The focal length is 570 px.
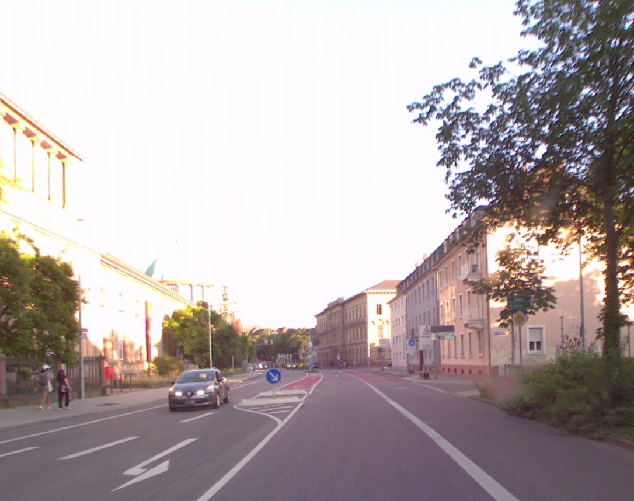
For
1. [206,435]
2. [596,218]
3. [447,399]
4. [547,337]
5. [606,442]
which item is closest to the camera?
[606,442]

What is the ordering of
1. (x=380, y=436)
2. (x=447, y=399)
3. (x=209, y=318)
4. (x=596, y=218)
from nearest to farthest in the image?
(x=380, y=436) → (x=596, y=218) → (x=447, y=399) → (x=209, y=318)

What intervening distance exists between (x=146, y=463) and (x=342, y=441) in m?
3.54

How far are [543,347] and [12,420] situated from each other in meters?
33.6

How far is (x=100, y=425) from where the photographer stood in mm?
16252

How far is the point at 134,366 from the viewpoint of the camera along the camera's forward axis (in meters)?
51.6

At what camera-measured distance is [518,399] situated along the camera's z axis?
14.5 meters

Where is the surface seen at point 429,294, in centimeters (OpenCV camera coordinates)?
(1314, 511, 6462)

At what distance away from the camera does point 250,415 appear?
53.3ft

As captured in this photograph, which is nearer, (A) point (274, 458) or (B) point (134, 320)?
(A) point (274, 458)

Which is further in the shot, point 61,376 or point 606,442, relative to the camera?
point 61,376

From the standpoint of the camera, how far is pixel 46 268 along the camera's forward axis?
25795mm

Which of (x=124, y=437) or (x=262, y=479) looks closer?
(x=262, y=479)

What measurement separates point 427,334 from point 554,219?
31663 millimetres

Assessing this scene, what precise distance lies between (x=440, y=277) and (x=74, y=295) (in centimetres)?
3989

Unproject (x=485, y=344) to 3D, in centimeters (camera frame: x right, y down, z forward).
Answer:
(1269, 694, 4108)

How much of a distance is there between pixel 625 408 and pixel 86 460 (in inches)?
382

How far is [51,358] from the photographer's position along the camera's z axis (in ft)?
84.3

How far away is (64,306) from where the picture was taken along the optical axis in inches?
1008

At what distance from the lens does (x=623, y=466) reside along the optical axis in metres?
7.35

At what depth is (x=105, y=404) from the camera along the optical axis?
82.0ft

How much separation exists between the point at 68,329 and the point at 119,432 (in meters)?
12.7

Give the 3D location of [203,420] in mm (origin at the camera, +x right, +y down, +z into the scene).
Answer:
(-3228, 4804, 15952)
